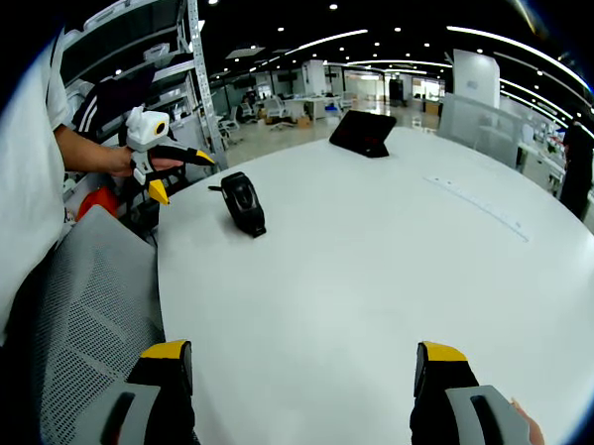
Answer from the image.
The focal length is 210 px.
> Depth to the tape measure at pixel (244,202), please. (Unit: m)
approx. 0.307 m
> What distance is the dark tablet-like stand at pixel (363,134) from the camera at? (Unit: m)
approx. 0.580 m
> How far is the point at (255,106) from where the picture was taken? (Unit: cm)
approx. 446.0 cm
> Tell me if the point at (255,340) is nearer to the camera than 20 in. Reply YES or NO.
YES
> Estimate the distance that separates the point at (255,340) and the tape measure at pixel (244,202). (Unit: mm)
approx. 195 mm
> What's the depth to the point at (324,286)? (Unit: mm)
approx. 233 mm
